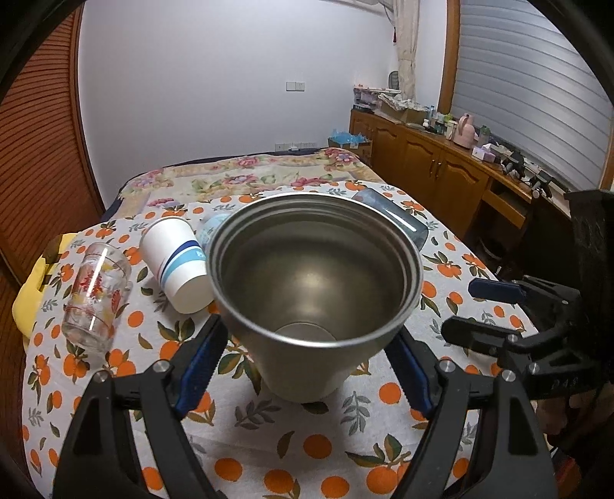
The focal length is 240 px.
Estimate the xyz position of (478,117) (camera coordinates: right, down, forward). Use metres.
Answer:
(1.316, -1.049, 1.196)

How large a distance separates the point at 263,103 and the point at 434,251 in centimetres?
201.0

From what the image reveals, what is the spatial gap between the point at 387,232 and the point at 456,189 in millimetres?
1441

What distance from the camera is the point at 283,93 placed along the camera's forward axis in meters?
1.720

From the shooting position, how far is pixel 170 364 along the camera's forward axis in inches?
2.72

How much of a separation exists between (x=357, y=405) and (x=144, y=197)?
1.111m

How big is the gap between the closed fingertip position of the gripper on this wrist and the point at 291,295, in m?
0.014

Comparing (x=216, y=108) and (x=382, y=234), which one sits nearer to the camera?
(x=382, y=234)

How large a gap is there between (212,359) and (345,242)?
91 mm

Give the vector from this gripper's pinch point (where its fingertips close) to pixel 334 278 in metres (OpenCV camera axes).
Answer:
(0.017, -0.021, 0.006)

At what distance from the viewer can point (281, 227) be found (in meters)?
0.127

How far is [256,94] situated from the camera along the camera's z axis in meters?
1.648

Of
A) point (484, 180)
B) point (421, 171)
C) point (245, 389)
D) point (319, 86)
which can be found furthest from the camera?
point (319, 86)

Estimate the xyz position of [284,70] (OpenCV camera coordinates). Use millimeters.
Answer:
(-181, -1593, 1566)

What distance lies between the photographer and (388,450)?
12.7 cm

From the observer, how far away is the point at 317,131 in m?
2.074

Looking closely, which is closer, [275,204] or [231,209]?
[275,204]

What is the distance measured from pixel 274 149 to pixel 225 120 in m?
0.556

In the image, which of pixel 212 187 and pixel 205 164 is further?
pixel 205 164

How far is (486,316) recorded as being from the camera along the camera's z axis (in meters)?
0.227

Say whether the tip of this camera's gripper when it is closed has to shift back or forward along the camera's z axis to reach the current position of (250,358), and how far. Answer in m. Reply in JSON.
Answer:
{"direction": "forward", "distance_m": 0.055}

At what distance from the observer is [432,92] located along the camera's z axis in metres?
1.446

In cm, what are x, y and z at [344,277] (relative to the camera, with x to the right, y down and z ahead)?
(2.3, 1.3, 13.4)

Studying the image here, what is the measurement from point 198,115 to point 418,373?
216.6cm

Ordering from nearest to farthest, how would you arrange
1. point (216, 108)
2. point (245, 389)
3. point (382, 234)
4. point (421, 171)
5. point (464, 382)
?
point (464, 382)
point (382, 234)
point (245, 389)
point (421, 171)
point (216, 108)

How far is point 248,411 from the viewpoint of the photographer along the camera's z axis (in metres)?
0.149

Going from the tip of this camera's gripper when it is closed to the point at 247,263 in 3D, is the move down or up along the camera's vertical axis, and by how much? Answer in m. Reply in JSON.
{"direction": "up", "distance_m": 0.030}
